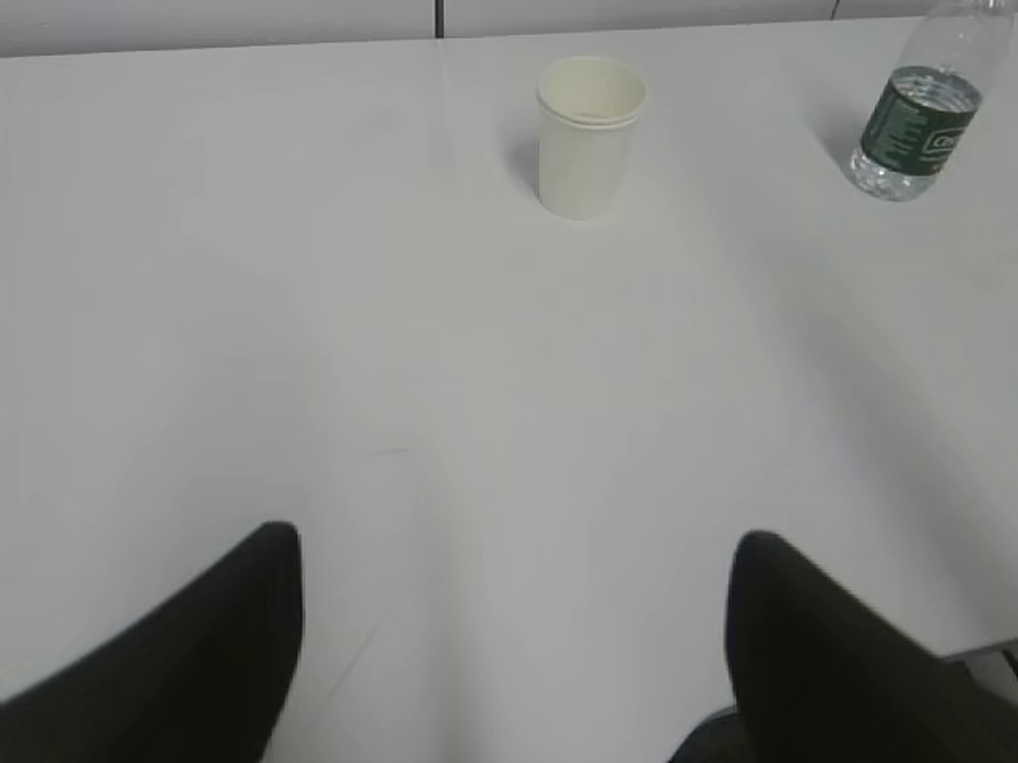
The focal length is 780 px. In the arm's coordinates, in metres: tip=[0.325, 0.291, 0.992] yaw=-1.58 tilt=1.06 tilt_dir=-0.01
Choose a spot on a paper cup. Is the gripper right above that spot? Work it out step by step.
Paper cup: at (592, 96)
Going straight down, the gripper lands: below the picture
Offset right in the picture ≈ 0.050 m
Offset up in the picture ≈ 0.407 m
Picture right, in the arm's axes = (cos(yaw), sin(yaw)) = (cos(-1.58), sin(-1.58)) = (-0.009, -1.000)
Picture up, in the arm's axes = (-sin(yaw), cos(yaw)) = (1.000, -0.009)
Move = offset right · picture right + offset up · picture up = 0.050 · (-0.009, -1.000) + 0.407 · (1.000, -0.009) = (0.407, -0.054) m
Target = tip + move = (0.325, 0.291) + (0.407, -0.054) = (0.732, 0.237) m
Distance to move = √(0.407² + (-0.054)²) = 0.411 m
Lined up (within 0.02 m)? 0.411 ≥ 0.02, so no
